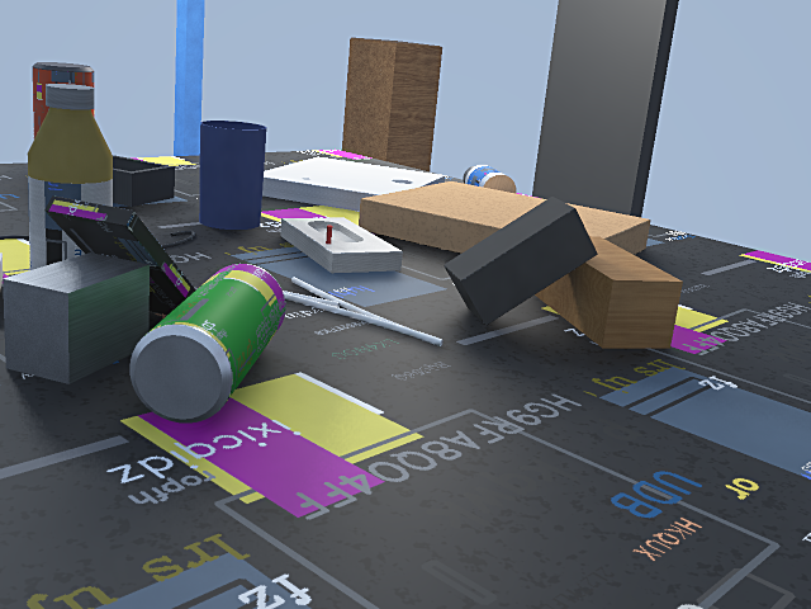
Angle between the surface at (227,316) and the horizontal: 32°
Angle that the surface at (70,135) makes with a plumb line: 26°
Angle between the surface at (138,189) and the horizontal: 90°
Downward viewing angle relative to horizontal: 17°
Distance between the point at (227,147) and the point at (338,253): 17.7 centimetres
